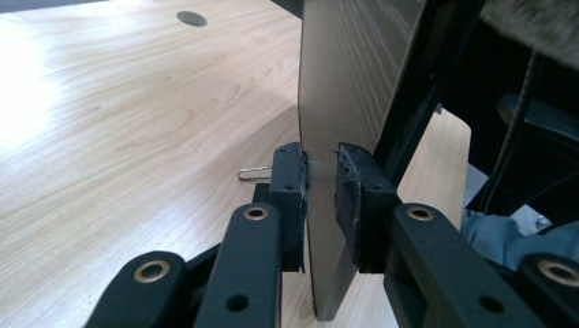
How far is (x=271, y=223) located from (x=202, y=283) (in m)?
0.021

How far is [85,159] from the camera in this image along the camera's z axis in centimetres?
26.2

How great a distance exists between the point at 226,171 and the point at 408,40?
255 millimetres

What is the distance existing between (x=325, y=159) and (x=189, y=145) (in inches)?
6.66

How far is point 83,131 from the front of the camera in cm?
28.0

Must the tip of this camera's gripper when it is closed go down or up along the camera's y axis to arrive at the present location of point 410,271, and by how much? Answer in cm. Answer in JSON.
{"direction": "down", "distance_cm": 1.7}

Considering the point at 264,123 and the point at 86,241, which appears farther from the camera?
the point at 264,123

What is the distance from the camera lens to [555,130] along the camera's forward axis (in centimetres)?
39.3

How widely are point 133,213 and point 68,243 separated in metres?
0.047

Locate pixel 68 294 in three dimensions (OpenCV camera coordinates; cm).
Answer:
(-14.5, 8.7, 19.5)

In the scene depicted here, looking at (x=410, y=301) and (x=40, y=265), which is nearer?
(x=410, y=301)

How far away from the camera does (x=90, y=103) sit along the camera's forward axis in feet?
1.001

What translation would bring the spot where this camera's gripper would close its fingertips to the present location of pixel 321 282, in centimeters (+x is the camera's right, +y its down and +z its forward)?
(1.3, 7.8, 9.8)

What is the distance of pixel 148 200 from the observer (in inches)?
10.13

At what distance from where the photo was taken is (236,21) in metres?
0.546

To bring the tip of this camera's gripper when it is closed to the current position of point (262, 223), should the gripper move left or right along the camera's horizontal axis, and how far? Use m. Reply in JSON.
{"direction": "left", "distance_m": 0.017}

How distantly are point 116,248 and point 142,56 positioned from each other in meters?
0.266

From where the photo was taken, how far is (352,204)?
84mm

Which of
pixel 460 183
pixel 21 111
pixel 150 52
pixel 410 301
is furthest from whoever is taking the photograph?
pixel 460 183

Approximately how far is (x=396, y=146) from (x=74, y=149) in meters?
0.285

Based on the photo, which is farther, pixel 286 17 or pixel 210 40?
pixel 286 17

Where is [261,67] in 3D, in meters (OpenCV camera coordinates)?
(-0.041, -0.151, 0.466)

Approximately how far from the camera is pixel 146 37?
0.416 metres

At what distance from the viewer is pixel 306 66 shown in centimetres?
32.2

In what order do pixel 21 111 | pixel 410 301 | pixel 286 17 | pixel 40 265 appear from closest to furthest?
pixel 410 301
pixel 40 265
pixel 21 111
pixel 286 17

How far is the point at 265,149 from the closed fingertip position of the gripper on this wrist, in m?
0.240

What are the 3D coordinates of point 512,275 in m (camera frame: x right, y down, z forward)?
(0.047, 0.023, 0.061)
